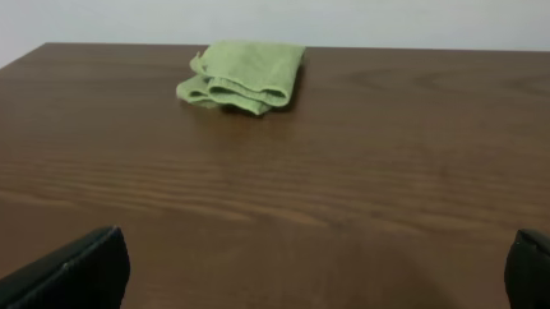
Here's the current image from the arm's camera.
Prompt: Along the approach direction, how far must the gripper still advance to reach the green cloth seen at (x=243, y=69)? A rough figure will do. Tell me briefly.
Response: 38 cm.

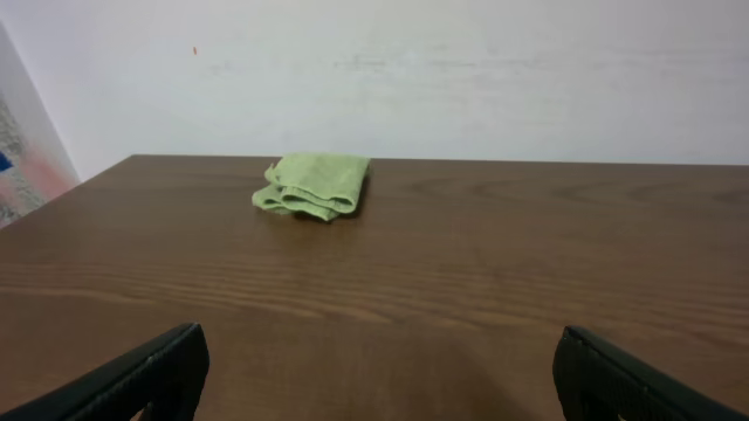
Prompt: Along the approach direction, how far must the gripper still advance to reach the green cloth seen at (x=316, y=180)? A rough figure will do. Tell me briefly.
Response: 38 cm.

